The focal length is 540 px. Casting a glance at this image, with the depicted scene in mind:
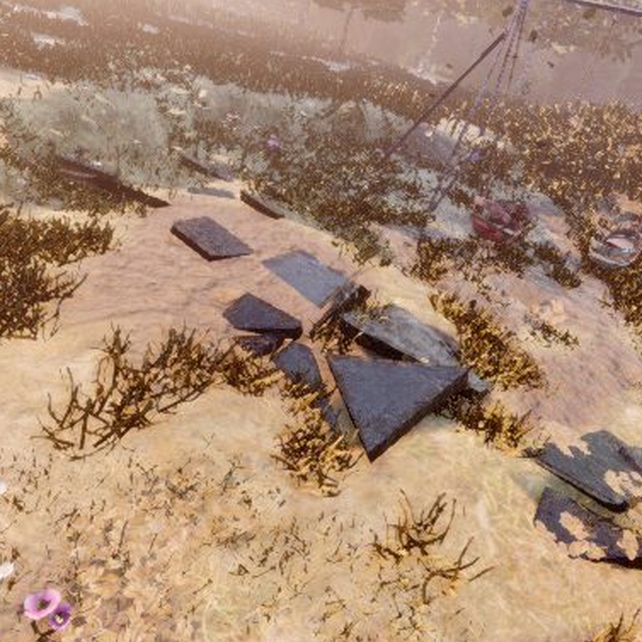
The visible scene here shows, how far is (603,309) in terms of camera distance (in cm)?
1174

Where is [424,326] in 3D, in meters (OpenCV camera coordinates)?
(1.78, 0.04, 9.11)

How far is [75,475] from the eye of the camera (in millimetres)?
5142

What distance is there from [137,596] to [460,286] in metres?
8.09

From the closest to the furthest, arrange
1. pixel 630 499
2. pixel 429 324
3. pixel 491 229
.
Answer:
pixel 630 499 < pixel 429 324 < pixel 491 229

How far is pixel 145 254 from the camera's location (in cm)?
930

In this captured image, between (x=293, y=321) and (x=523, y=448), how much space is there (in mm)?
3548

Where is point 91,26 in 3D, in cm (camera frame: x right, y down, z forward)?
(-915, -1192, 2172)

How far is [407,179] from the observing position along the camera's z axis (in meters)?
17.1

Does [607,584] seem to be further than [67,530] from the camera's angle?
Yes

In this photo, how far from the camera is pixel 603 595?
5.35 meters

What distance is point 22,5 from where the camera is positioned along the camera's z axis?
23508 millimetres

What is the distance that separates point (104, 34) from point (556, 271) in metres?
18.2

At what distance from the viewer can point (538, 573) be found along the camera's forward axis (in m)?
5.43

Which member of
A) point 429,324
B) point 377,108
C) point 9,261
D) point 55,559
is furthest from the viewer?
point 377,108

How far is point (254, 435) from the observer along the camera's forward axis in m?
6.14

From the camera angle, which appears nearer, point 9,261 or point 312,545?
point 312,545

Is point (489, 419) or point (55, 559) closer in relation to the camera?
point (55, 559)

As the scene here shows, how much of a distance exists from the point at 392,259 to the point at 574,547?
6688mm

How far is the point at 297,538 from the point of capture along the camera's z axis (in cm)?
501

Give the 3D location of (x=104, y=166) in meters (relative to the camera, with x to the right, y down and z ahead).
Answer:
(-4.37, -3.25, 11.47)

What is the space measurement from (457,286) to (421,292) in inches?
40.0

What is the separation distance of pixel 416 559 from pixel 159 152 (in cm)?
1183
